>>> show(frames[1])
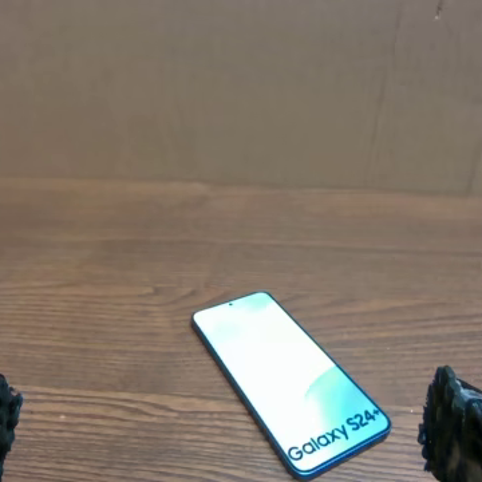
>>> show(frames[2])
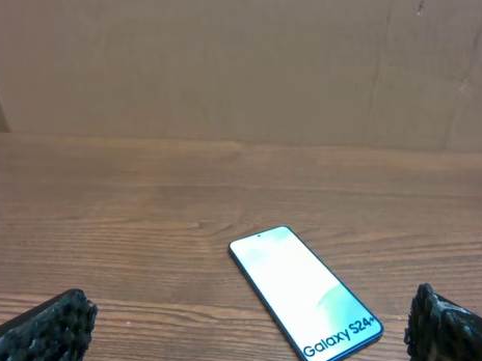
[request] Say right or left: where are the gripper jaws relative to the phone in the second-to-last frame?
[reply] Left.
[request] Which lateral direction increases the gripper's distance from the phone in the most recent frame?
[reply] Left.
